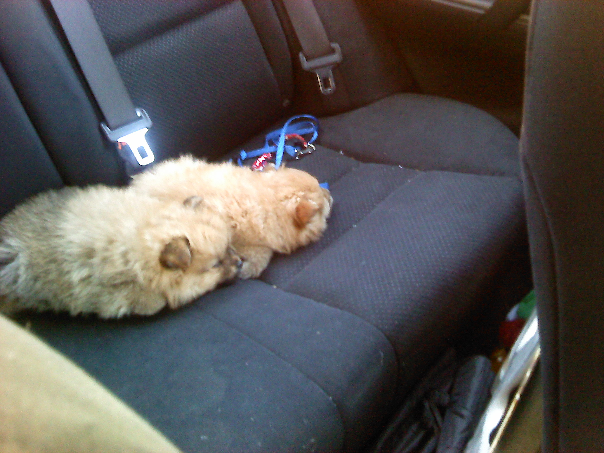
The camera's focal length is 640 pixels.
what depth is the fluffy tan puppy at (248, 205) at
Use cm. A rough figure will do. Approx. 119cm
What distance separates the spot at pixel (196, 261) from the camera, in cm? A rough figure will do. Approx. 108cm
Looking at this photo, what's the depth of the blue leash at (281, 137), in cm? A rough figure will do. Approx. 137cm
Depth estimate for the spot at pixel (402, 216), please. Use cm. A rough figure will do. Approx. 113cm
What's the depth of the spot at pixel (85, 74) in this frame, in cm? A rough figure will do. Approx. 110cm
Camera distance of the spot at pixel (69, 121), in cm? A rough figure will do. Approx. 110cm
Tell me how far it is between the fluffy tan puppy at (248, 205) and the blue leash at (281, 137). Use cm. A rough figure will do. Approx. 24cm
